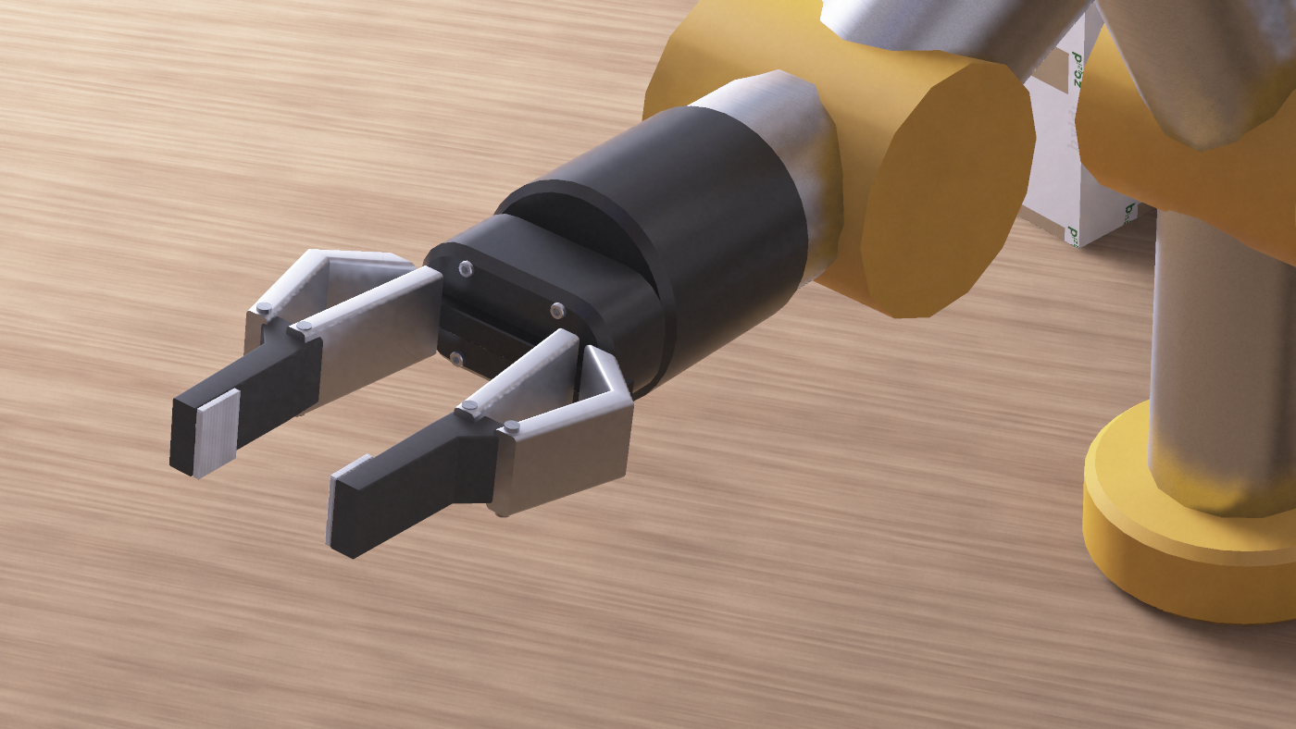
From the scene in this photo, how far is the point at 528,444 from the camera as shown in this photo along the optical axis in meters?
1.106

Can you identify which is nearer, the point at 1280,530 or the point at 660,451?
the point at 1280,530

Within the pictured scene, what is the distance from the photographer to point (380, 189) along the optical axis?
1773 millimetres

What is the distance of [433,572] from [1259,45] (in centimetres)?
39.6

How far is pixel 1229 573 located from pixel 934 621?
113mm

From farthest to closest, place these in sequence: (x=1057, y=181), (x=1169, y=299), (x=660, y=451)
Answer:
1. (x=1057, y=181)
2. (x=660, y=451)
3. (x=1169, y=299)

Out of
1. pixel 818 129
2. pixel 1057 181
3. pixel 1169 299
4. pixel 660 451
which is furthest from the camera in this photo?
pixel 1057 181

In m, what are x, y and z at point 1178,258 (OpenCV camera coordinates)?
(0.193, -0.038, 1.443)

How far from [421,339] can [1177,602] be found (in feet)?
1.379

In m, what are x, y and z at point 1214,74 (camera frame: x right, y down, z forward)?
(0.193, -0.099, 1.353)

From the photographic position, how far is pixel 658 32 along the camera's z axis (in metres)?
1.879

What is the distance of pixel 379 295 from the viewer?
3.804 ft

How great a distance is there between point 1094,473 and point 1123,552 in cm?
3.7

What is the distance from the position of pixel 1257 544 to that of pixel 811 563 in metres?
0.174

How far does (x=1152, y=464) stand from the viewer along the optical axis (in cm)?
151.2

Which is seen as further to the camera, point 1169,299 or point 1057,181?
point 1057,181

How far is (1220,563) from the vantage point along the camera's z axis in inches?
58.02

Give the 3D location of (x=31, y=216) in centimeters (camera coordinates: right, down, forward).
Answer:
(-27.4, -6.6, 176.6)

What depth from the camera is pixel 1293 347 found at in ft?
4.756

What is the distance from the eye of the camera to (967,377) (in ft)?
5.361

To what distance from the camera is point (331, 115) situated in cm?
182.8

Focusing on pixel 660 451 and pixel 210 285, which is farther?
pixel 210 285

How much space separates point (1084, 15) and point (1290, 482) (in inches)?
9.98
